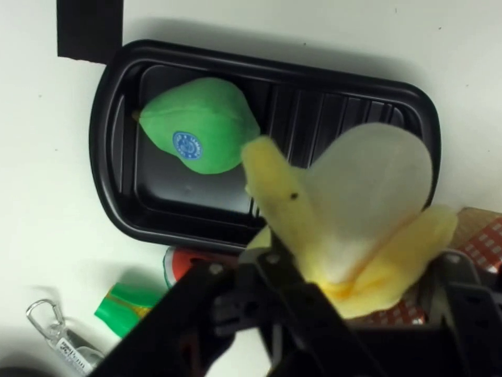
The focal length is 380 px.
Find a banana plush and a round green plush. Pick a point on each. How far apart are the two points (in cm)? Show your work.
Banana plush: at (341, 207), depth ~ 14.4 cm
Round green plush: at (197, 122), depth ~ 24.4 cm
Offset in the image plane ~ 8.7 cm
Depth offset = 24.4 - 14.4 = 10.0 cm
Straight-line distance = sqrt(offset in the image plane**2 + depth offset**2) = sqrt(8.7**2 + 10.0**2) = 13.3 cm
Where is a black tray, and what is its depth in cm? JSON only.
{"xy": [172, 206], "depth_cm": 33.0}
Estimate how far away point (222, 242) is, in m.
0.313
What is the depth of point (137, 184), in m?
0.325
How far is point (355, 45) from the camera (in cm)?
28.0
